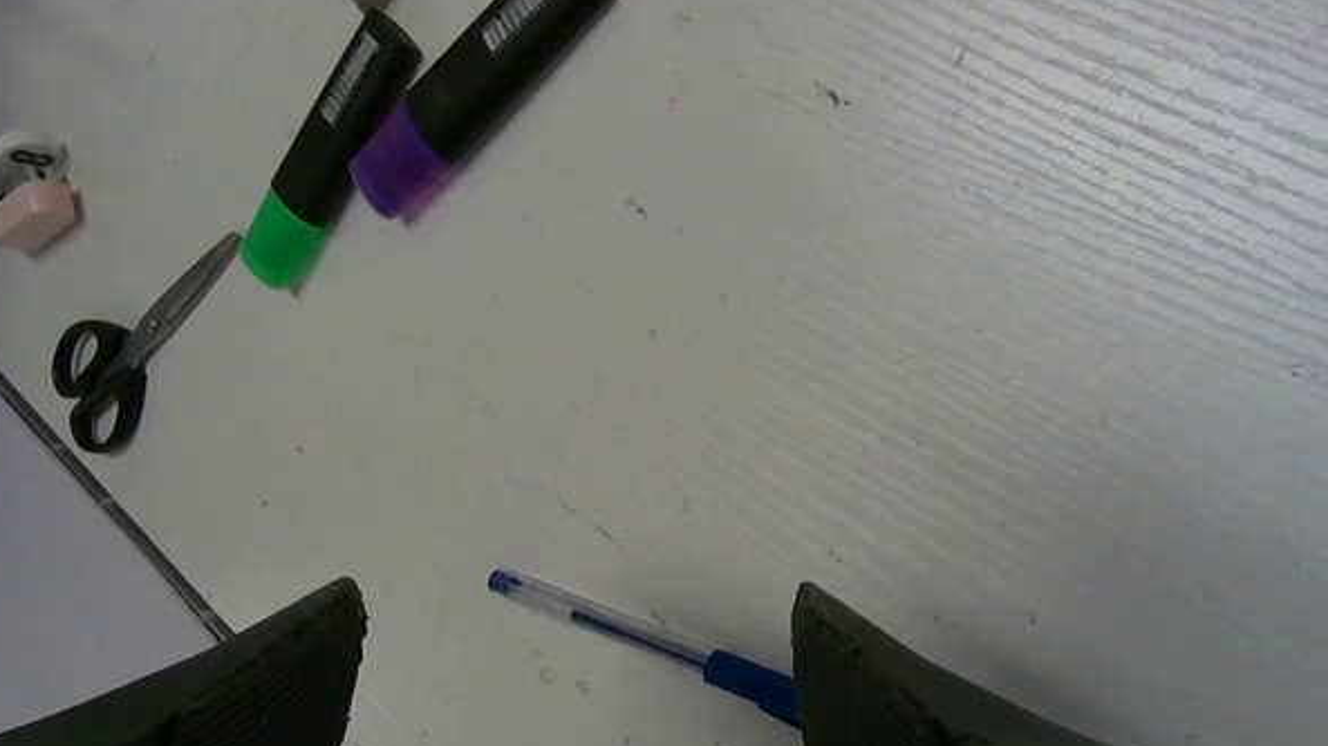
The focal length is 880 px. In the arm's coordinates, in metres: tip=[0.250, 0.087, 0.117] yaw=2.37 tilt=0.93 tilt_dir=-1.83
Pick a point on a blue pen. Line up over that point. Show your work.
Blue pen: at (728, 670)
Where the gripper would land: (807, 529)
Error right in the picture ≈ -0.020 m
Error up in the picture ≈ -0.043 m
Picture right, in the arm's axes = (cos(yaw), sin(yaw)) = (cos(2.37), sin(2.37)) = (-0.717, 0.697)
Picture up, in the arm's axes = (-sin(yaw), cos(yaw)) = (-0.697, -0.717)
Move = error right · picture right + error up · picture up = -0.020 · (-0.717, 0.697) + (-0.043) · (-0.697, -0.717) = (0.044, 0.017) m
Target = tip + move = (0.250, 0.087) + (0.044, 0.017) = (0.294, 0.104) m
Distance to move = √(0.044² + 0.017²) = 0.047 m
Already lined up (within 0.02 m)? 0.047 ≥ 0.02, so no
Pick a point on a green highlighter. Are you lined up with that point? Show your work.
Green highlighter: at (375, 70)
Where the gripper would land: (807, 529)
Error right in the picture ≈ -0.151 m
Error up in the picture ≈ 0.144 m
Picture right, in the arm's axes = (cos(yaw), sin(yaw)) = (cos(2.37), sin(2.37)) = (-0.717, 0.697)
Picture up, in the arm's axes = (-sin(yaw), cos(yaw)) = (-0.697, -0.717)
Move = error right · picture right + error up · picture up = -0.151 · (-0.717, 0.697) + 0.144 · (-0.697, -0.717) = (0.008, -0.208) m
Target = tip + move = (0.250, 0.087) + (0.008, -0.208) = (0.258, -0.121) m
Distance to move = √(0.008² + (-0.208)²) = 0.208 m
Lined up (within 0.02 m)? 0.208 ≥ 0.02, so no
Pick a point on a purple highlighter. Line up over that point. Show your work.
Purple highlighter: at (489, 70)
Where the gripper would land: (807, 529)
Error right in the picture ≈ -0.099 m
Error up in the picture ≈ 0.134 m
Picture right, in the arm's axes = (cos(yaw), sin(yaw)) = (cos(2.37), sin(2.37)) = (-0.717, 0.697)
Picture up, in the arm's axes = (-sin(yaw), cos(yaw)) = (-0.697, -0.717)
Move = error right · picture right + error up · picture up = -0.099 · (-0.717, 0.697) + 0.134 · (-0.697, -0.717) = (-0.022, -0.165) m
Target = tip + move = (0.250, 0.087) + (-0.022, -0.165) = (0.228, -0.078) m
Distance to move = √((-0.022)² + (-0.165)²) = 0.166 m
Already lined up (within 0.02 m)? 0.166 ≥ 0.02, so no
